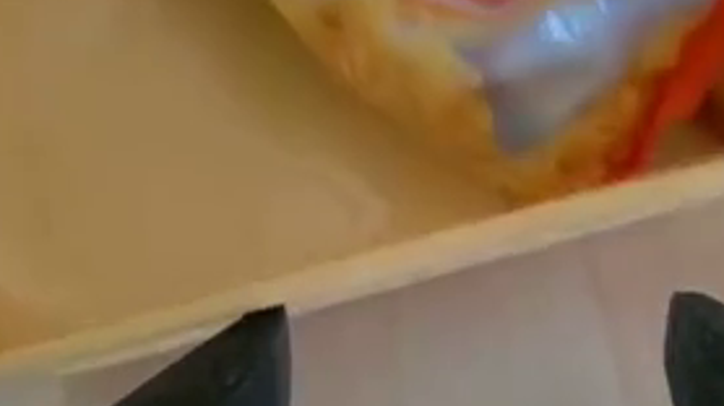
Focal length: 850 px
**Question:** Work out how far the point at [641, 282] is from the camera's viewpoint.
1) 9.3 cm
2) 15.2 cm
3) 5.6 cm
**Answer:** 2

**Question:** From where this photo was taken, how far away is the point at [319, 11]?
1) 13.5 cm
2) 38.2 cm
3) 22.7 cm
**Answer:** 1

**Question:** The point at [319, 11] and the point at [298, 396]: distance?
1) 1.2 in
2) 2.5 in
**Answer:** 2

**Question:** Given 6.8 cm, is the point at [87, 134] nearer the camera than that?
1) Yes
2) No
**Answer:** 2

